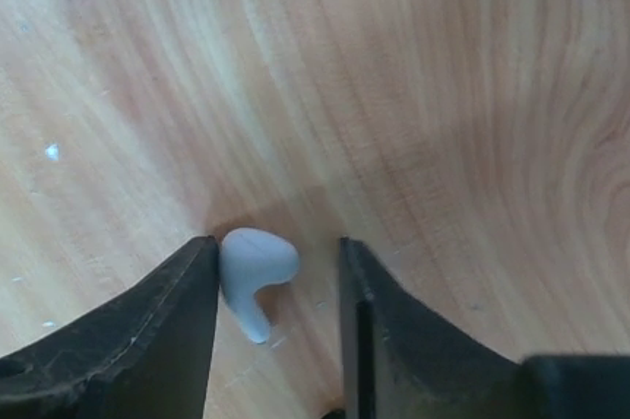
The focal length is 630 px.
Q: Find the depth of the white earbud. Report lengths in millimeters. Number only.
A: 151
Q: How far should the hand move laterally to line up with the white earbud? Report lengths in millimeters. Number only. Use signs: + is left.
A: +3
